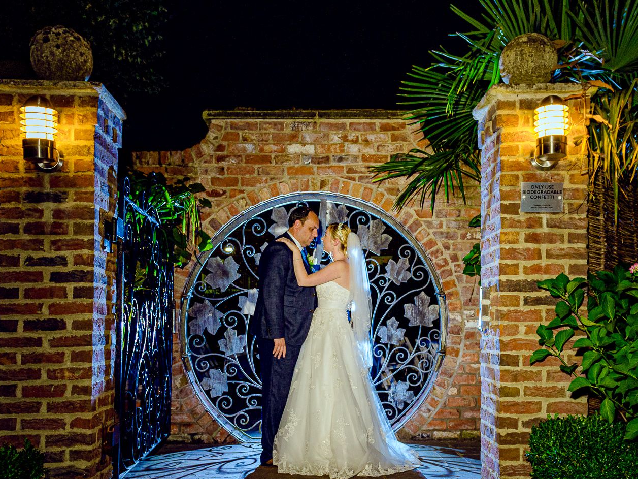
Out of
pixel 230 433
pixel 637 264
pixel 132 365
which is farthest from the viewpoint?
pixel 230 433

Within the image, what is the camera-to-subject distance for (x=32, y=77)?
12.3 feet

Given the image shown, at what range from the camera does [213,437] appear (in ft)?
19.5

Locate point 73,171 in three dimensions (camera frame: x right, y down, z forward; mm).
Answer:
(-1518, -417, 3616)

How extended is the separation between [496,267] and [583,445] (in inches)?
45.2

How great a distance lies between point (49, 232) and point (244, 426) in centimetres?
332

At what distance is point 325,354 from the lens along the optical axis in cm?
489

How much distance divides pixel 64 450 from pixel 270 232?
328 cm

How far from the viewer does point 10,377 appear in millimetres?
3483

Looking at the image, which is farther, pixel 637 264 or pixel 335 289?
pixel 335 289

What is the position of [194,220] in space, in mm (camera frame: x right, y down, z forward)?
(-1274, -192, 5973)

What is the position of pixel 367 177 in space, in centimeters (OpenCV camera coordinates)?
(51, -66, 618)

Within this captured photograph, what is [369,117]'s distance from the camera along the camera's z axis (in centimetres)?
617

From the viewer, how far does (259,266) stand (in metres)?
5.52

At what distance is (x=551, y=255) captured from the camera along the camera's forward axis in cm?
365

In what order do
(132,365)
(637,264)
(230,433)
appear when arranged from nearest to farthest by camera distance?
(637,264)
(132,365)
(230,433)

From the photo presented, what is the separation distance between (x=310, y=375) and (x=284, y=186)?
7.02 feet

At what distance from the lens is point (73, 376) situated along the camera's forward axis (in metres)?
3.52

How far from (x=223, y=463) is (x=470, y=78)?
3.78 meters

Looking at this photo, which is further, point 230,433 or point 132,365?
point 230,433

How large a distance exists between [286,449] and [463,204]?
312cm

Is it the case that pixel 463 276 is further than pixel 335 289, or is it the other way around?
pixel 463 276

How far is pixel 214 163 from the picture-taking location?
617 cm
